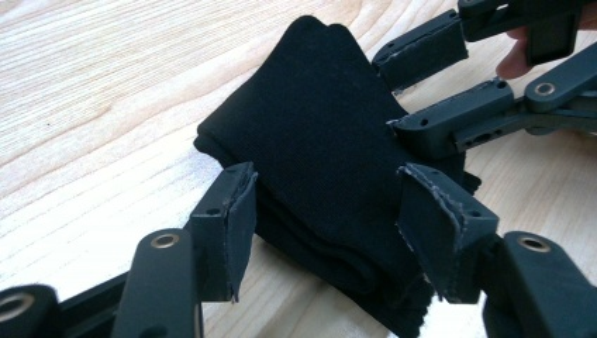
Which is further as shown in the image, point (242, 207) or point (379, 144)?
point (379, 144)

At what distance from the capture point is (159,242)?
6.2cm

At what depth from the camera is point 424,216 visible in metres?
0.08

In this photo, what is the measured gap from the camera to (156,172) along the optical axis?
0.12 metres

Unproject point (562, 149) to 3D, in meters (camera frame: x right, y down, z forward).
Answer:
(0.148, -0.010, 0.168)

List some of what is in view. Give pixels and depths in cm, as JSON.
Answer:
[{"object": "black cloth", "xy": [317, 141], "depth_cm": 9.7}]

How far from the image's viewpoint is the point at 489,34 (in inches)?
5.29

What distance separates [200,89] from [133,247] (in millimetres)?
80

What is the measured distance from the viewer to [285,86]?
0.10 m

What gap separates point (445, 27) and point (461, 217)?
0.323 ft

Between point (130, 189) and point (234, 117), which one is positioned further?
point (130, 189)

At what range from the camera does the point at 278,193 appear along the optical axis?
90mm

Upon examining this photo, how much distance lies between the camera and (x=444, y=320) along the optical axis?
111 mm

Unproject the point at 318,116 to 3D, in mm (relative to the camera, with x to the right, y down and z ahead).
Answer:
(7, -17, 101)

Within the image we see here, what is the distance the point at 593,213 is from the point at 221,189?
0.18m

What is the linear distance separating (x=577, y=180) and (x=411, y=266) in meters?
0.14

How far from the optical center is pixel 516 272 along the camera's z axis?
54mm

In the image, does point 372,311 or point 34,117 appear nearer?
point 372,311
